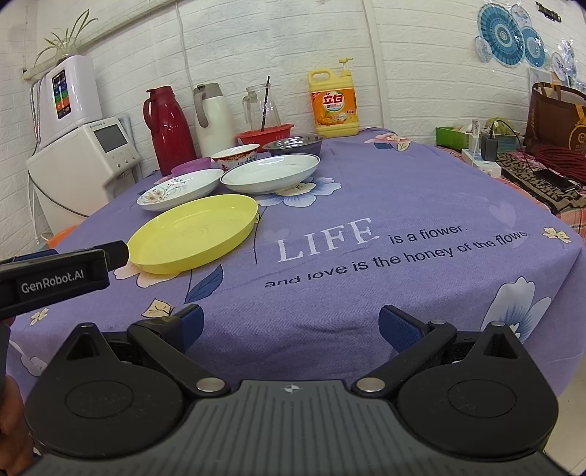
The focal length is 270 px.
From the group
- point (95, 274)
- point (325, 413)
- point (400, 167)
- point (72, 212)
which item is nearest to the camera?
point (325, 413)

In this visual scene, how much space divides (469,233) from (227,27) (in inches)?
38.80

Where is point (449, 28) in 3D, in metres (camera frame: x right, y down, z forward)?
(0.619, -0.836, 0.703)

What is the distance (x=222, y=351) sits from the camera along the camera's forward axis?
17.8cm

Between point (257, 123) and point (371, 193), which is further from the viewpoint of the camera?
point (257, 123)

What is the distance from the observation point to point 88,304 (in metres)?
0.237

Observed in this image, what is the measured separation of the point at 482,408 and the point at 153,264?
0.282 meters

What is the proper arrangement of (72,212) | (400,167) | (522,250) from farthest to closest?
(72,212)
(400,167)
(522,250)

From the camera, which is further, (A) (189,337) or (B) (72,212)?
(B) (72,212)

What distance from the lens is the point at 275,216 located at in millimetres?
347

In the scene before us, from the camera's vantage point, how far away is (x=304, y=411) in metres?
0.048

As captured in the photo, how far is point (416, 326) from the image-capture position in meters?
0.094

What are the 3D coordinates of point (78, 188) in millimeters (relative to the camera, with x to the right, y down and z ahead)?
(-770, -181, 743)

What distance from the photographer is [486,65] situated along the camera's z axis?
0.762 meters

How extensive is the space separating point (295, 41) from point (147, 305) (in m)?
0.939

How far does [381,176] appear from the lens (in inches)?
16.46

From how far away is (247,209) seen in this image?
1.179ft

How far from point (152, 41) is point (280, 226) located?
3.220 ft

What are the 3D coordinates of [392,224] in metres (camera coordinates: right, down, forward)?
(0.104, -0.015, 0.275)

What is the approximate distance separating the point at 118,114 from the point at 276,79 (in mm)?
643

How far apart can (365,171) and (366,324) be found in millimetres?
334

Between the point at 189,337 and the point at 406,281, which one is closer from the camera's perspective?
the point at 189,337

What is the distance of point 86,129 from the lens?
0.659m
